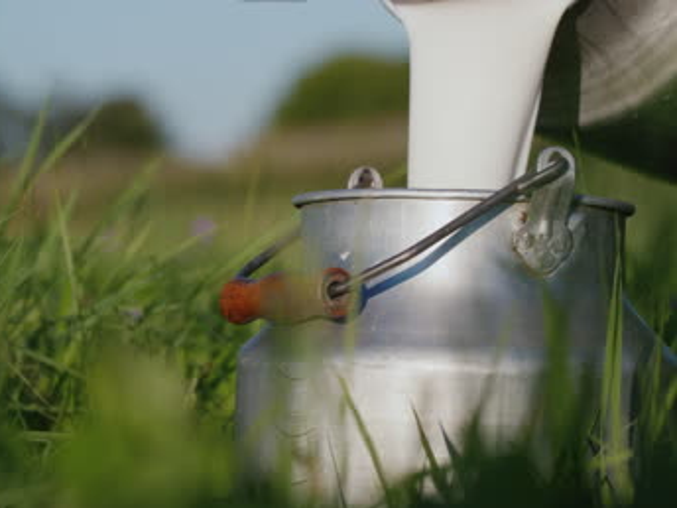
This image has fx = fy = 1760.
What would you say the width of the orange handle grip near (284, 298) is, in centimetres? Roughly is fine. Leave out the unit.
3
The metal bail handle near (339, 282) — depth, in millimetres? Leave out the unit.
1063
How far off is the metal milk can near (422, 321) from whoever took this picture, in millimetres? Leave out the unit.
1047
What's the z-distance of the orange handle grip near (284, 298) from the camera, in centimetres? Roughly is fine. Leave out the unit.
107
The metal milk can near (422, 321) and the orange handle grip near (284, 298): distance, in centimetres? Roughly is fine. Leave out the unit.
9
